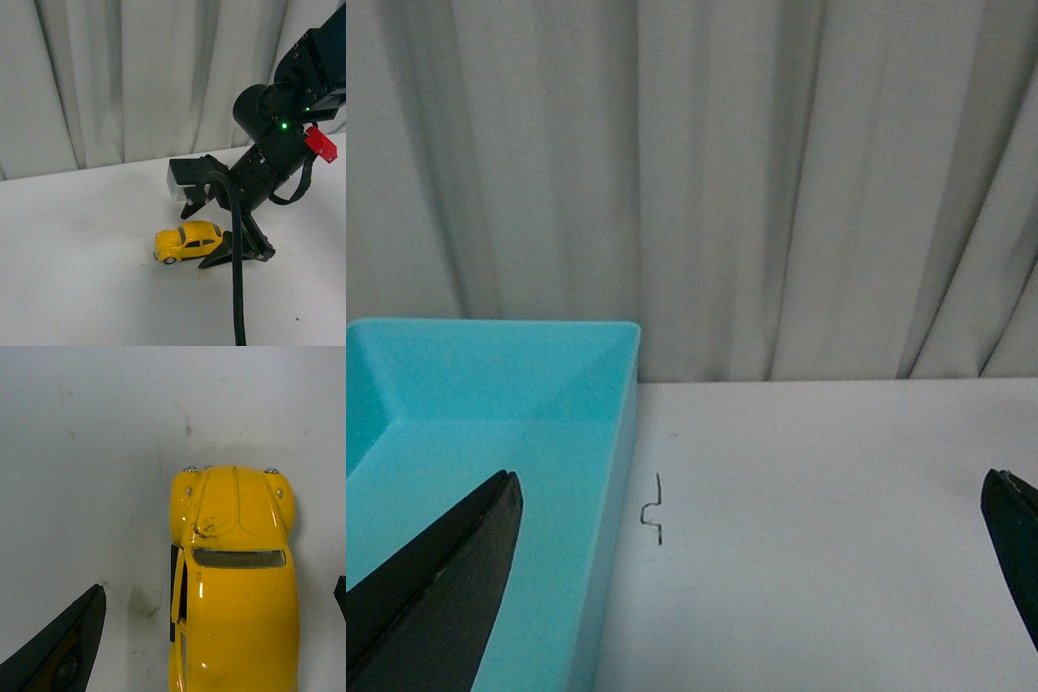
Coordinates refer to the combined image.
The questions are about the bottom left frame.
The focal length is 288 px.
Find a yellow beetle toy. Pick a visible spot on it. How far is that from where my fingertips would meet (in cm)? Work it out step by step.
Where the fingertips would meet: pixel (208, 586), depth ≈ 10.0 cm
Yellow beetle toy: pixel (237, 592), depth ≈ 8.6 cm
Forward = object depth - fingertip depth = 8.6 - 10.0 = -1.4 cm
Right of the fingertips ≈ 0.8 cm
Down from the fingertips ≈ -0.2 cm
Total distance = √(forward² + right² + down²) = √((-1.4)² + 0.8² + (-0.2)²) = 1.6 cm
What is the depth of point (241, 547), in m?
0.094
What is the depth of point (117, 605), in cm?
12.4
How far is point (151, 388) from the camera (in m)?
0.145
